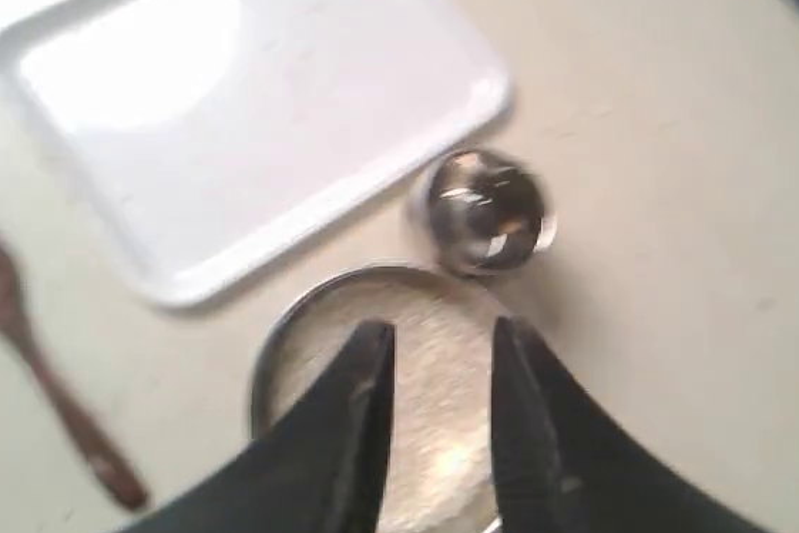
[request] Quick one: lateral offset from the jaws to the spoon?
[reply] 16.8 cm to the left or so.
[request] In the robot's wrist image, does the tool tip move up or down to aim at the spoon?
[reply] Down, in the camera frame.
[request] Moving forward 9 cm along where it's aimed, does the hand stay short of the spoon?
[reply] Yes.
